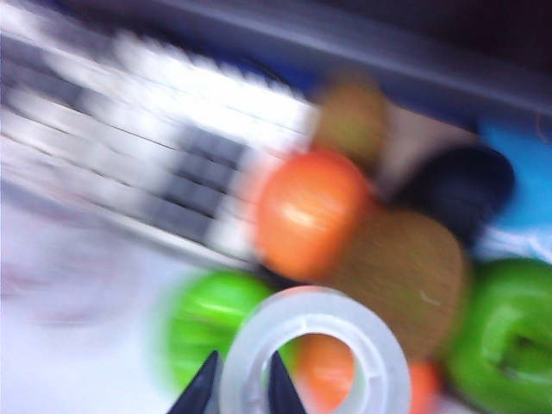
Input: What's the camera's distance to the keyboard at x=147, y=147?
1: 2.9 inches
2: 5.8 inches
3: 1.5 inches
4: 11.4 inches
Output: 4
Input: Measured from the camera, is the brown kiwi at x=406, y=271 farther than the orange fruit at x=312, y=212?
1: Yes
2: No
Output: 2
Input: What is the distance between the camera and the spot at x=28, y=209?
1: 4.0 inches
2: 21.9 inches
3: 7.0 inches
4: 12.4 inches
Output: 4
